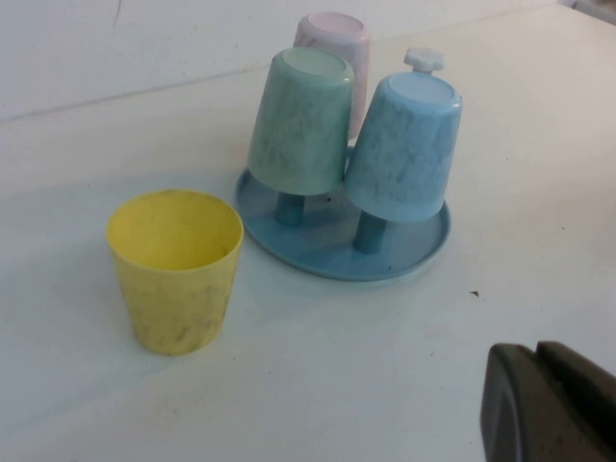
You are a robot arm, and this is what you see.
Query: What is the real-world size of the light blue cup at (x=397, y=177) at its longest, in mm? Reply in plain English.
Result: Probably 104 mm.
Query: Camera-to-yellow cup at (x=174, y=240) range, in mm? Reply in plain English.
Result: 380 mm.
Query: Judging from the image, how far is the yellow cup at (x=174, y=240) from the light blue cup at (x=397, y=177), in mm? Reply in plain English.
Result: I'd say 155 mm.
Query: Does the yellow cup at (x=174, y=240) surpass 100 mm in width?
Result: no
